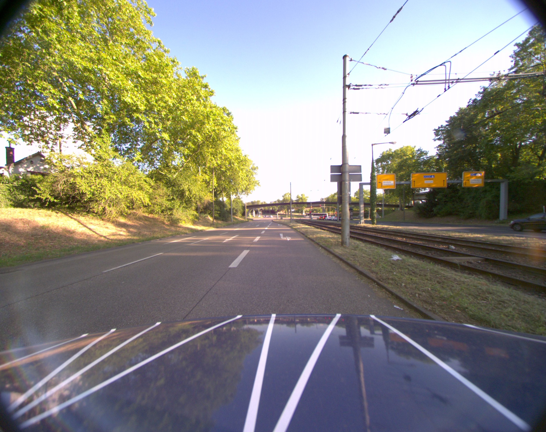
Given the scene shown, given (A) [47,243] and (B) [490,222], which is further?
(B) [490,222]

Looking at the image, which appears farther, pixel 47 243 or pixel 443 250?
pixel 47 243

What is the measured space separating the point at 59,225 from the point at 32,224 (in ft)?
4.02

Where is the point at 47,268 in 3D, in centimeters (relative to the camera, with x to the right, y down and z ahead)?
(-849, 188, 720)

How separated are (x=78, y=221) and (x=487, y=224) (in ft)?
145

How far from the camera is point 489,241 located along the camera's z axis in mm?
9920

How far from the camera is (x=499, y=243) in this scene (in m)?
9.29

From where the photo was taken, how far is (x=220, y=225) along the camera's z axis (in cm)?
3412

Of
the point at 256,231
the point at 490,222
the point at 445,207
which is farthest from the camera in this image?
the point at 445,207

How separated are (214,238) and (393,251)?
41.2 feet

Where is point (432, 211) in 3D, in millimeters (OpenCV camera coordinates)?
(33407, -1416, 40440)

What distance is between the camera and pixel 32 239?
32.9ft

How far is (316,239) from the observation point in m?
11.2

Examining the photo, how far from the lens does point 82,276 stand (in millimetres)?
5922

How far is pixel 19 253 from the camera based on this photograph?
845 cm

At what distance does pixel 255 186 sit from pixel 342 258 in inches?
2454

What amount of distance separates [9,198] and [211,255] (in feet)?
61.6

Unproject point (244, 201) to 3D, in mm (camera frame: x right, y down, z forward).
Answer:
(-10908, -5980, 70001)

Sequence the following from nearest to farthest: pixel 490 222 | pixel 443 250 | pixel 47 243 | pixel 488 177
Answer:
1. pixel 443 250
2. pixel 47 243
3. pixel 490 222
4. pixel 488 177

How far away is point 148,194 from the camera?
55.6 ft

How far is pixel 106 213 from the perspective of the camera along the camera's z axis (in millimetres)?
16130

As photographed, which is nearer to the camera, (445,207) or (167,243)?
(167,243)

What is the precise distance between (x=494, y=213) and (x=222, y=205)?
155 ft
